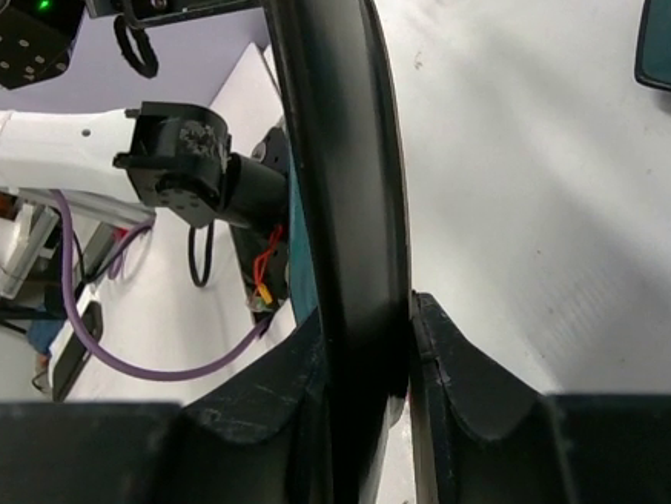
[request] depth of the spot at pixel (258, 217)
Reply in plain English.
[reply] The distance between the lens and the spot at pixel (258, 217) is 54.8 cm.
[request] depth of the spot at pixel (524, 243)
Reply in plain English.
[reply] The distance between the lens and the spot at pixel (524, 243) is 34.7 cm.
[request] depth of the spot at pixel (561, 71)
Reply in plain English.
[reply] The distance between the lens and the spot at pixel (561, 71) is 35.9 cm.
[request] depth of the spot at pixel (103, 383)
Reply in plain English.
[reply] The distance between the lens and the spot at pixel (103, 383) is 84.6 cm.
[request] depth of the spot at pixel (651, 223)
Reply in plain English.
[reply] The distance between the lens and the spot at pixel (651, 223) is 28.7 cm.
